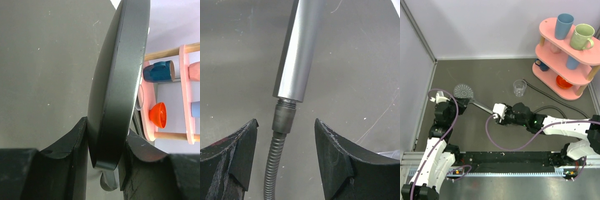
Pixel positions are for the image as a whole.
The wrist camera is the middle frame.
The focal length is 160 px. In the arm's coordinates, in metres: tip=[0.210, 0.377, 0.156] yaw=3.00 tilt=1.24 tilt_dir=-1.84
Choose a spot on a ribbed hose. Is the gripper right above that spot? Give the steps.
Ribbed hose: pixel (271, 166)
Spot straight below the gripper: (281, 126)
Offset right in the picture ~ -0.002 m
Offset up in the picture ~ -0.038 m
Picture right, in the arm's axes = (cos(yaw), sin(yaw)) = (cos(3.00), sin(3.00)) = (-0.990, 0.141)
Picture up, in the arm's axes = (-sin(yaw), cos(yaw)) = (-0.141, -0.990)
Move = offset right * picture right + offset up * picture up = -0.002 * (-0.990, 0.141) + (-0.038) * (-0.141, -0.990) = (0.007, 0.037) m
Goal = tip + move = (0.210, 0.377) + (0.007, 0.037) = (0.217, 0.414) m
Length of the move = sqrt(0.007**2 + 0.037**2) = 0.038 m
Lined up (within 0.02 m)? 0.038 >= 0.02, so no
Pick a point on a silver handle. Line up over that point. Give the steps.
Silver handle: pixel (299, 50)
Spot straight below the gripper: (281, 126)
Offset right in the picture ~ 0.007 m
Offset up in the picture ~ 0.071 m
Picture right, in the arm's axes = (cos(yaw), sin(yaw)) = (cos(3.00), sin(3.00)) = (-0.990, 0.141)
Picture up, in the arm's axes = (-sin(yaw), cos(yaw)) = (-0.141, -0.990)
Move = offset right * picture right + offset up * picture up = 0.007 * (-0.990, 0.141) + 0.071 * (-0.141, -0.990) = (-0.017, -0.069) m
Goal = tip + move = (0.210, 0.377) + (-0.017, -0.069) = (0.193, 0.308) m
Length of the move = sqrt((-0.017)**2 + (-0.069)**2) = 0.071 m
Lined up before moving (within 0.02 m)? 0.071 >= 0.02, so no
